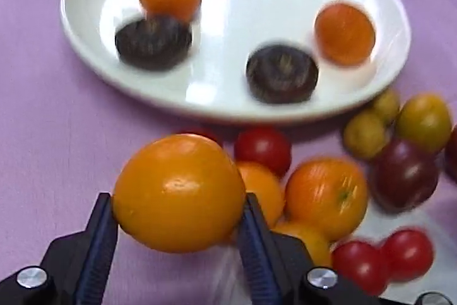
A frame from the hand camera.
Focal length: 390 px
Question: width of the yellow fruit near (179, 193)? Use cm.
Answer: Approx. 3.7 cm.

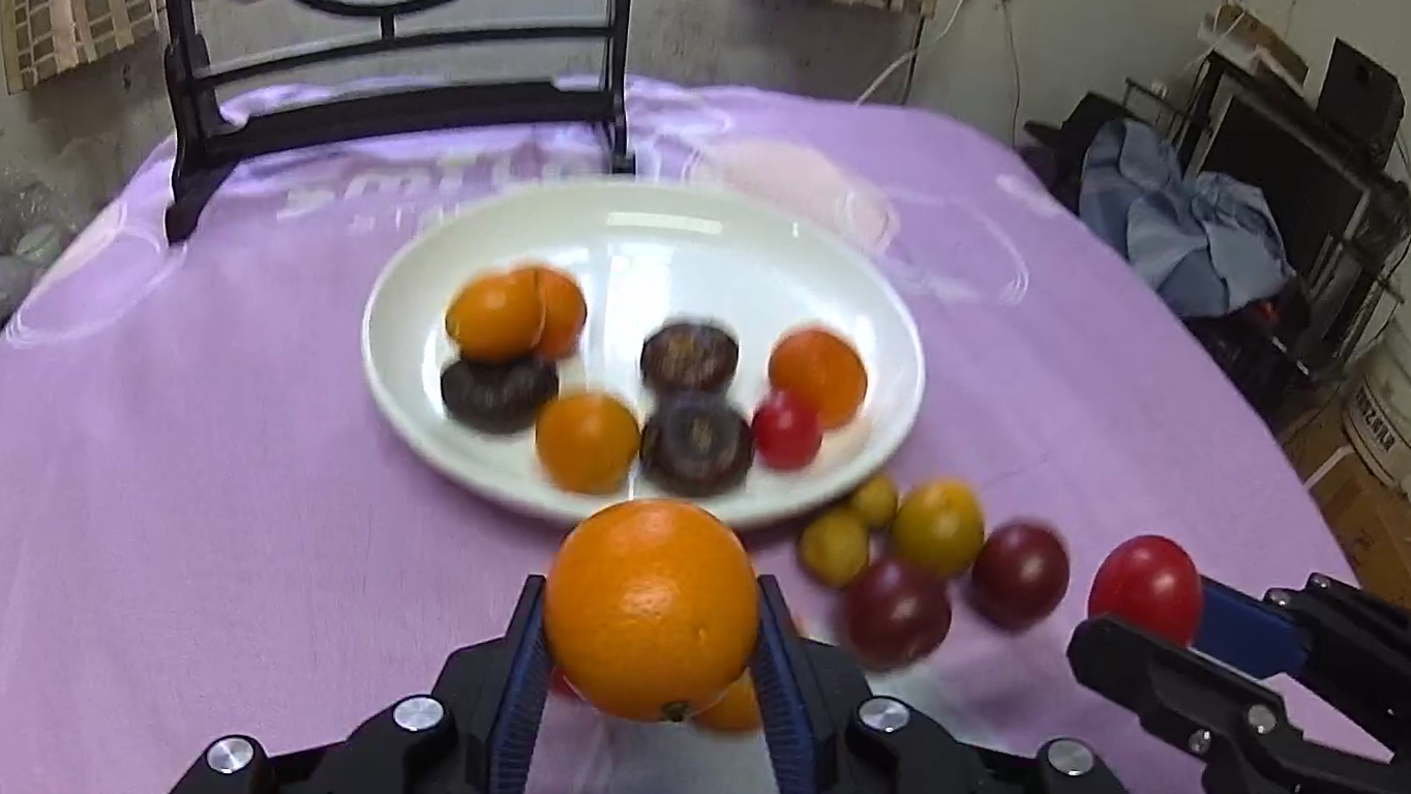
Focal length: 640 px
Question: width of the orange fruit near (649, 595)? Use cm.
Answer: Approx. 3.6 cm.

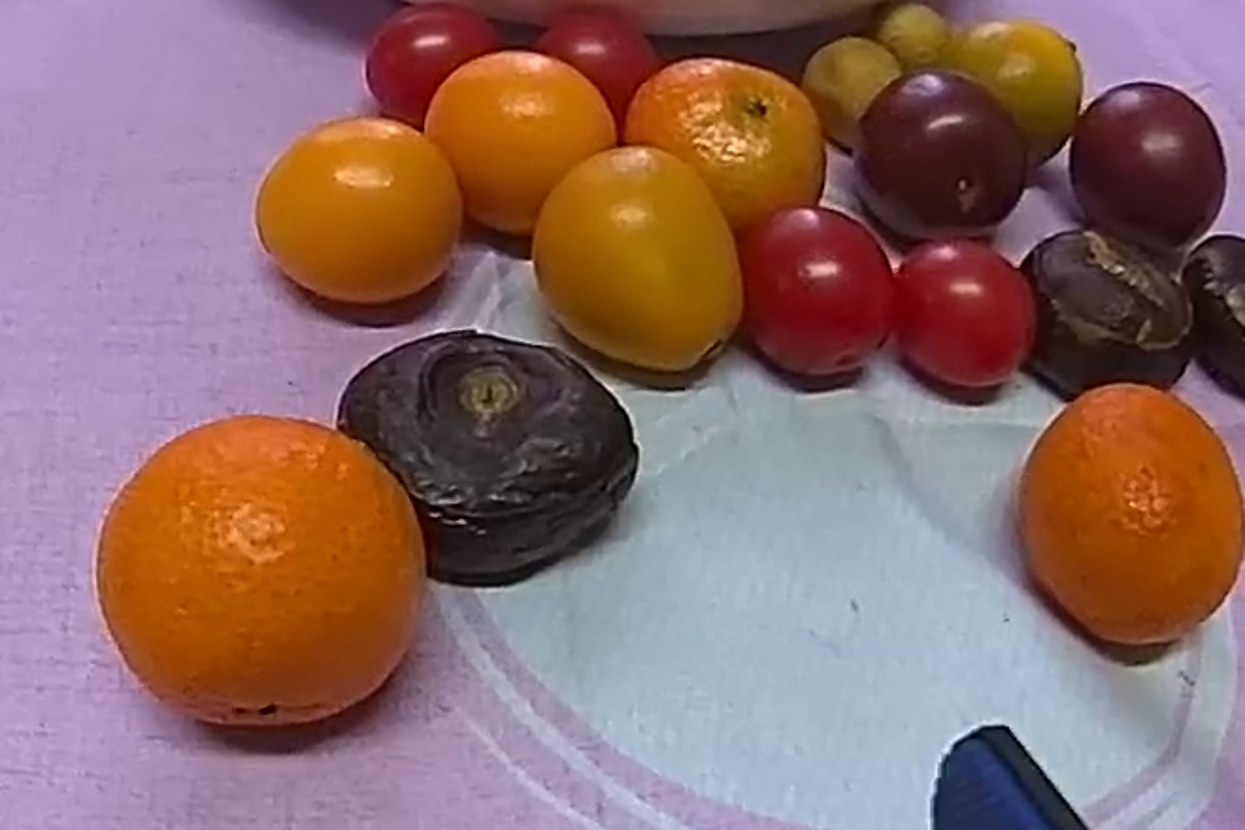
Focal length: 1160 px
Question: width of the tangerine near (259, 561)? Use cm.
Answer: Approx. 4.4 cm.

